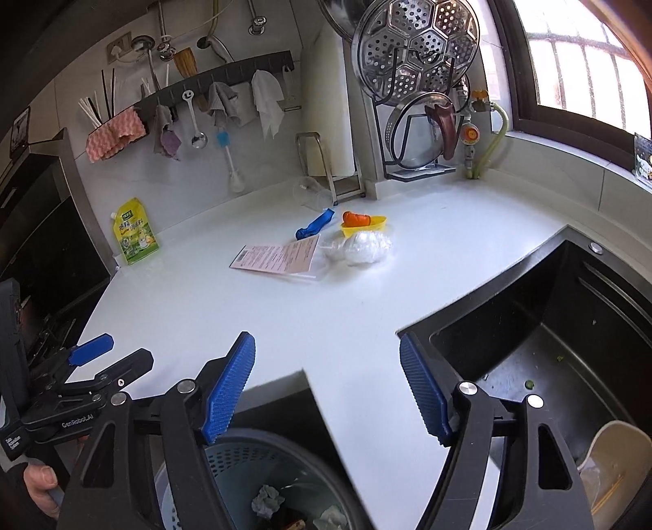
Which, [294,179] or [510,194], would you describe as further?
[294,179]

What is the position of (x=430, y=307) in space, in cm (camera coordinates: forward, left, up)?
(25.5, -11.2, -3.1)

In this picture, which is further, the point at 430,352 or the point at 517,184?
the point at 517,184

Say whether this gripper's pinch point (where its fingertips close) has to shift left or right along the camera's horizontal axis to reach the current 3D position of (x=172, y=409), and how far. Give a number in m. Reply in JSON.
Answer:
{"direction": "left", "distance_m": 0.050}

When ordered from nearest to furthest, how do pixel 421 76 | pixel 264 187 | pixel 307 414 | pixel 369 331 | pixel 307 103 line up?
pixel 369 331
pixel 307 414
pixel 421 76
pixel 307 103
pixel 264 187

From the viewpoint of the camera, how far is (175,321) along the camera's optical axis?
32.4 cm

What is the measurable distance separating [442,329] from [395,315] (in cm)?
5.3

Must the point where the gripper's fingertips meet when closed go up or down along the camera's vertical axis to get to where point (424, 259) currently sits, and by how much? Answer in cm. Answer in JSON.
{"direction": "up", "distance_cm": 6.2}

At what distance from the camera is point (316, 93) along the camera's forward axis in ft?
1.503

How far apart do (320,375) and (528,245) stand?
14.12 inches

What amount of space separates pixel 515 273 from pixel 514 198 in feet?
1.002

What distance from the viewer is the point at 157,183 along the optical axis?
0.558 metres

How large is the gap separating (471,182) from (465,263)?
386 millimetres

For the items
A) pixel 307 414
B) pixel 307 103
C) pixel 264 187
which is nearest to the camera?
pixel 307 414

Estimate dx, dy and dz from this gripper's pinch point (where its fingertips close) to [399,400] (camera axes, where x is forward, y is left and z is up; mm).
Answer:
(51, -58, -63)

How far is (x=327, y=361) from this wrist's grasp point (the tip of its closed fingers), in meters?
0.108

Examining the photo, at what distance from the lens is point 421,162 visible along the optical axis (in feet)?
1.632

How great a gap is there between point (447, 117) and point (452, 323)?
36.7cm

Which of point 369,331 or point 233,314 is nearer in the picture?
point 369,331

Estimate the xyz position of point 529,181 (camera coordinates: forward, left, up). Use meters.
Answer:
(0.406, -0.469, 0.225)

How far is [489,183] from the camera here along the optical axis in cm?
52.2

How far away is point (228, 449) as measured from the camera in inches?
9.89

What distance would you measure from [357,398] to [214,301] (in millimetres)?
255

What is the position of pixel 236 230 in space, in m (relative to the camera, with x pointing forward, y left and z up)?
(0.559, 0.215, 0.113)

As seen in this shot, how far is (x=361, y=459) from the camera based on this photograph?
0.147 m

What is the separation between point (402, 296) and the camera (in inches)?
10.92

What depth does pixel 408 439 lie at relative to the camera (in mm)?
152
